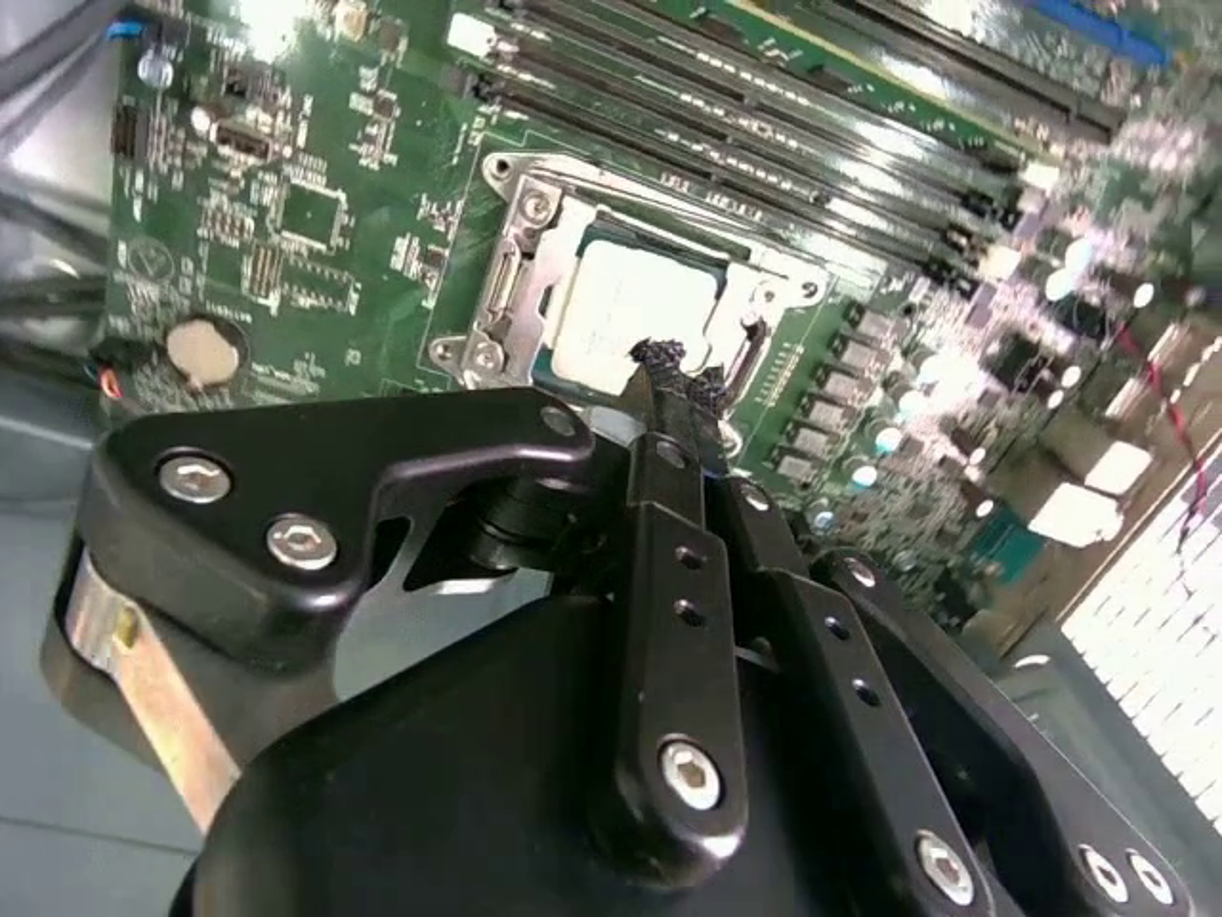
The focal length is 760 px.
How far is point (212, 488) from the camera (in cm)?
7.2
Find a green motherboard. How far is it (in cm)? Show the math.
Location: (951, 190)
Edge pixels: (107, 298), (1180, 298)
Size in pixels = 1180 − 107 = 1073 px
Actual size ≈ 31.2 cm
Depth = focal length × actual size ÷ size in pixels = 760 × 31.2 ÷ 1073 = 22.1 cm
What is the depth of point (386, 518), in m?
0.088
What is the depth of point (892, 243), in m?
0.213
